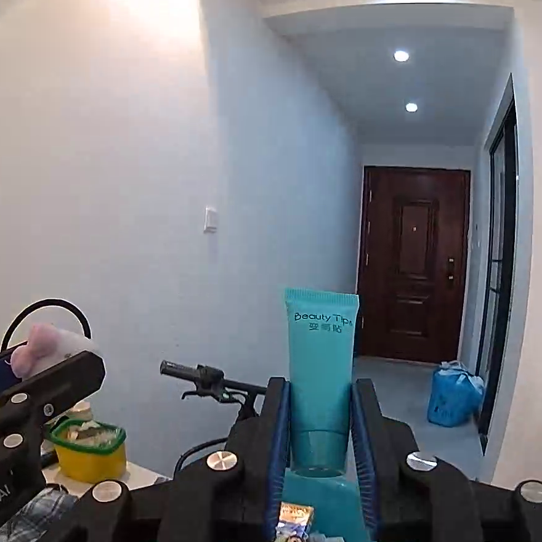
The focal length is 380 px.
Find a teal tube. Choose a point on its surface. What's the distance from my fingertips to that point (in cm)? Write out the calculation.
Where the fingertips would meet: pixel (317, 395), depth ≈ 12.9 cm
Teal tube: pixel (321, 317), depth ≈ 13.2 cm
Forward = object depth − fingertip depth = 13.2 − 12.9 = 0.3 cm
Right of the fingertips ≈ 0.1 cm
Down from the fingertips ≈ -2.7 cm
Distance = √(forward² + right² + down²) = √(0.3² + 0.1² + (-2.7)²) = 2.7 cm
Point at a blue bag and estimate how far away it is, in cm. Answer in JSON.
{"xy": [458, 392], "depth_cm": 249.0}
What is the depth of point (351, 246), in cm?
390.4
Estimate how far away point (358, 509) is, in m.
0.475
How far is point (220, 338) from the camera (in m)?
1.608
